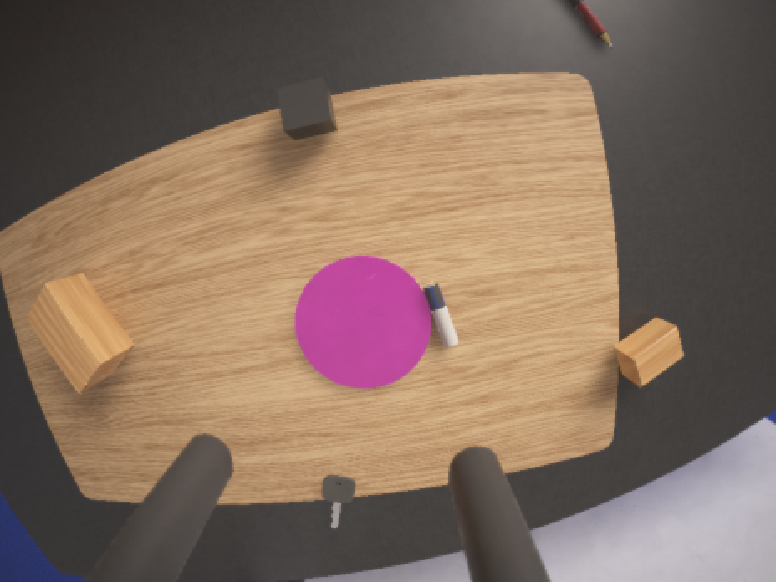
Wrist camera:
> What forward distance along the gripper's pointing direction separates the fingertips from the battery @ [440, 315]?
roughly 0.165 m
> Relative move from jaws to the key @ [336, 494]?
left by 0.027 m, down by 0.153 m and forward by 0.173 m
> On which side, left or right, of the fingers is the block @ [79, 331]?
left
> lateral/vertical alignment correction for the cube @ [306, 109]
left by 0.034 m and up by 0.132 m
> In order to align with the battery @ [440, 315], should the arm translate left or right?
right
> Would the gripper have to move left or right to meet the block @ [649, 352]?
right
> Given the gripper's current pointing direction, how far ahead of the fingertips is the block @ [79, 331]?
roughly 0.135 m
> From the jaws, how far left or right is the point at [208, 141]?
left by 0.112 m
